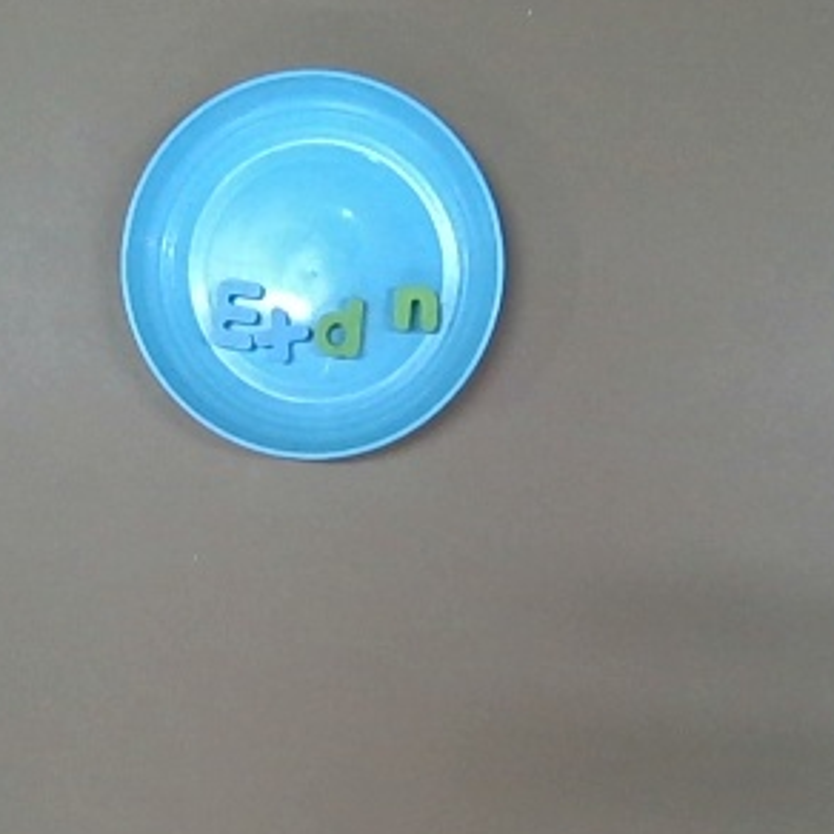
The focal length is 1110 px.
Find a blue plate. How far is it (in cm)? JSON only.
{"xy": [312, 227], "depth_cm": 59.4}
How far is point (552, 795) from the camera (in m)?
0.63
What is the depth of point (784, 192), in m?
0.59
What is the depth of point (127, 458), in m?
0.61
